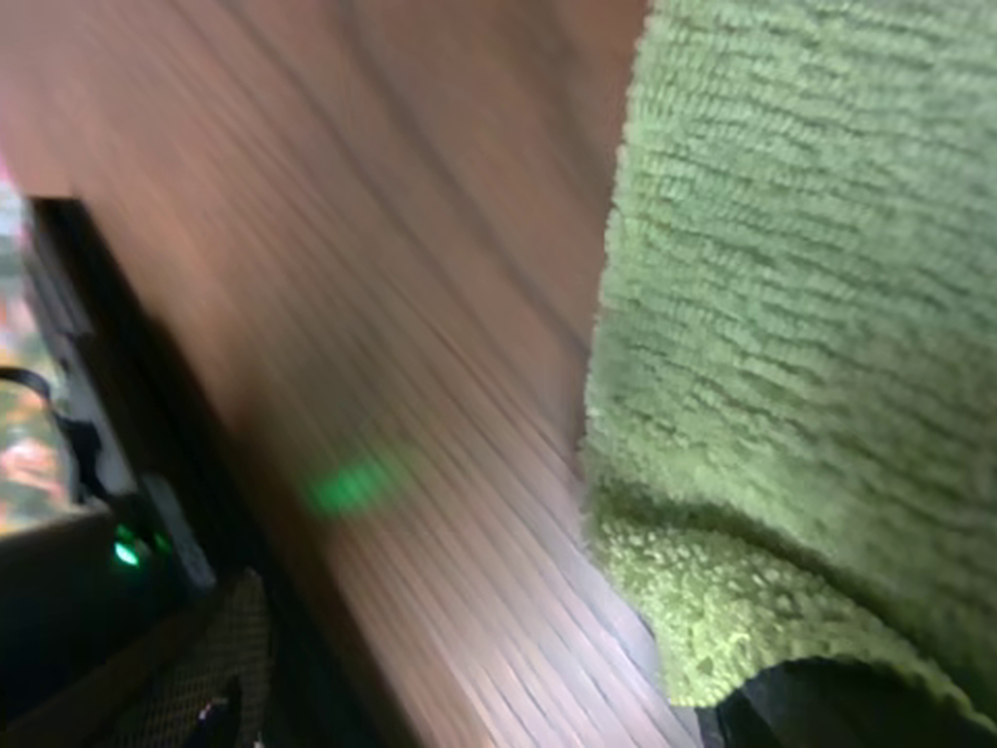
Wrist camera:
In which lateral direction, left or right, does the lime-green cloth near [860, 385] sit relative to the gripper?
right
